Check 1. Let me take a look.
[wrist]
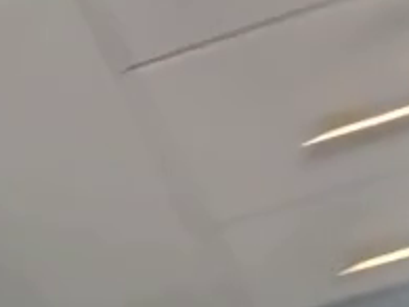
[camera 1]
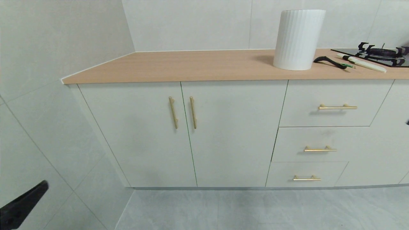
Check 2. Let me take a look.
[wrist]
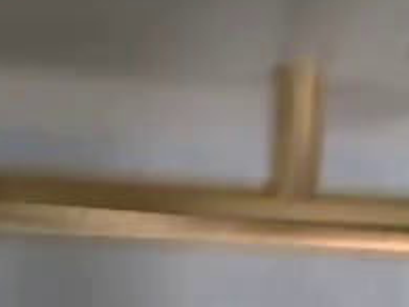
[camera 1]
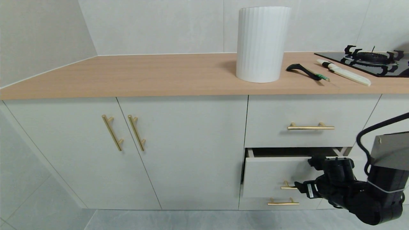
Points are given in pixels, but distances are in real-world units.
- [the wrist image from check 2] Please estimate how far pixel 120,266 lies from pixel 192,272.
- Approximately 5.8 cm.
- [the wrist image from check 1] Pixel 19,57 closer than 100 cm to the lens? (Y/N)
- Y
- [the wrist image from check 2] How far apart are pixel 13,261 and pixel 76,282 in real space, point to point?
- Approximately 5.2 cm.
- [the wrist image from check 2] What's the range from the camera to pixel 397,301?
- Somewhere near 58.8 cm.
